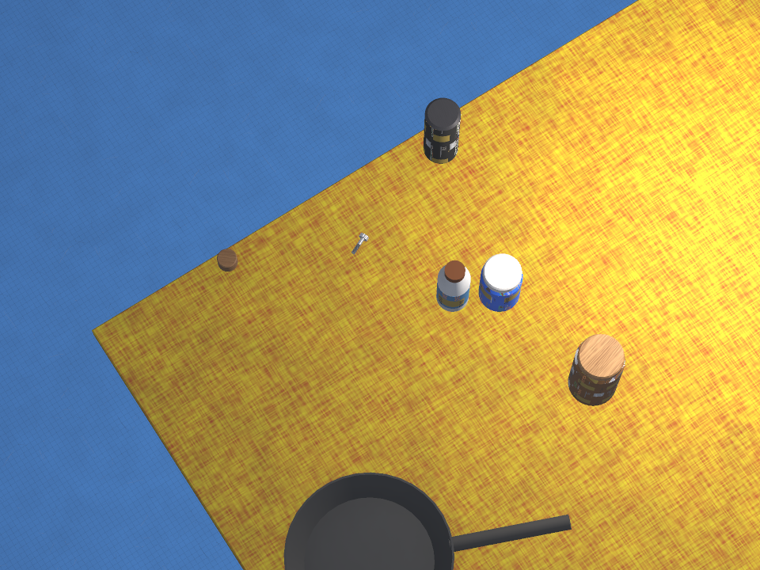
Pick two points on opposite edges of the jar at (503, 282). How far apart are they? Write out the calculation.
True size ~ 6.1 cm
Opposite edges: (479, 279), (521, 285)
Apparent size = sqrt((521 - 479)**2 + (285 - 279)**2) = 42 px
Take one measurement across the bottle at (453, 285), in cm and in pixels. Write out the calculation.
True size ~ 4.7 cm
Opposite edges: (437, 284), (469, 287)
Apparent size = sqrt((469 - 437)**2 + (287 - 284)**2) = 32 px
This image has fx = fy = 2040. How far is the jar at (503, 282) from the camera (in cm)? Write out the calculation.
Distance from the camera = focal length * true size / apparent size = 2040 * 6.1 / 42 = 296.3 cm
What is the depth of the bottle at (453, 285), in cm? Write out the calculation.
Distance from the camera = focal length * true size / apparent size = 2040 * 4.7 / 32 = 299.6 cm
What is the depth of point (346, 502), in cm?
293.2
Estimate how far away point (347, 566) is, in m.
2.901
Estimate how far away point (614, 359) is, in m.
2.860
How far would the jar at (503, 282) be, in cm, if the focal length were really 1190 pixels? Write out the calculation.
Distance from the camera = focal length * true size / apparent size = 1190 * 6.1 / 42 = 172.8 cm
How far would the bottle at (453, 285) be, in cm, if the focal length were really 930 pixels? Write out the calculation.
Distance from the camera = focal length * true size / apparent size = 930 * 4.7 / 32 = 136.6 cm
